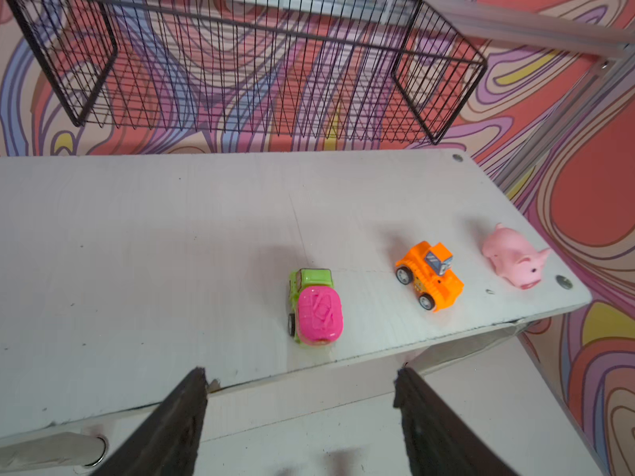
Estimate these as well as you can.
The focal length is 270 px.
Along where the gripper points, the separation between its tips and the orange car @ (429, 276) is 92 mm.
The gap from the gripper tips to the pink pig @ (516, 260) is around 204 mm.
The forward offset of the pink-green car @ (314, 306) from the gripper's fingertips along the approach axis is 52 mm.
The lateral move that lines the hand up with the pink-green car @ (314, 306) is 8 mm to the right.
